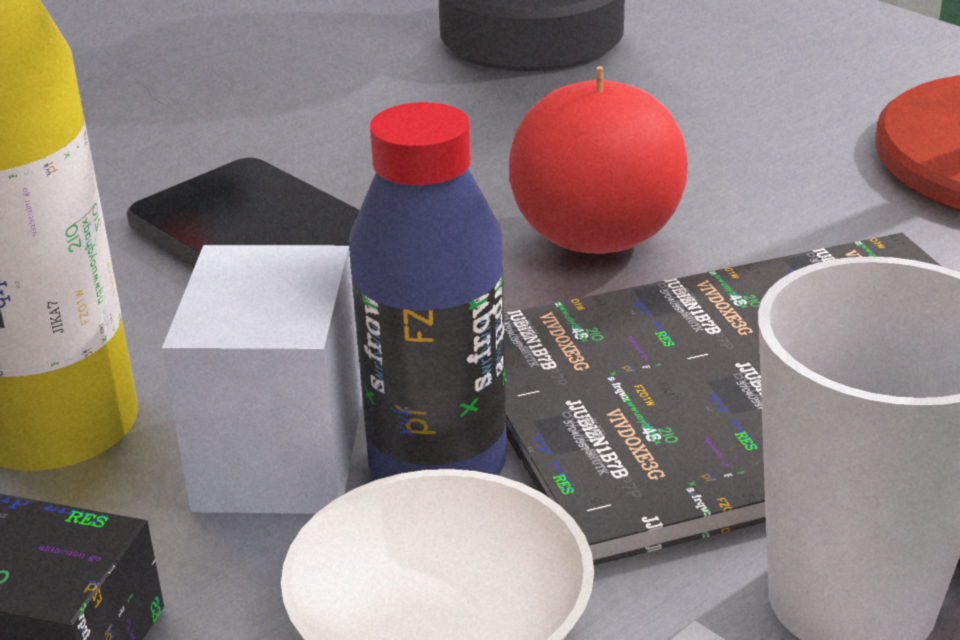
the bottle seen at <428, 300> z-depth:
448 millimeters
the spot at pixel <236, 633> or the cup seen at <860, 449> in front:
The cup seen at <860, 449>
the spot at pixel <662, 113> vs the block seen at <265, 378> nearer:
The block seen at <265, 378>
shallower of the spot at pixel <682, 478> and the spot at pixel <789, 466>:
The spot at pixel <789, 466>
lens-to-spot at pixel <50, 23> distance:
455 millimeters
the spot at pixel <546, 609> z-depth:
436 millimeters
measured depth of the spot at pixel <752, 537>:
472 millimeters
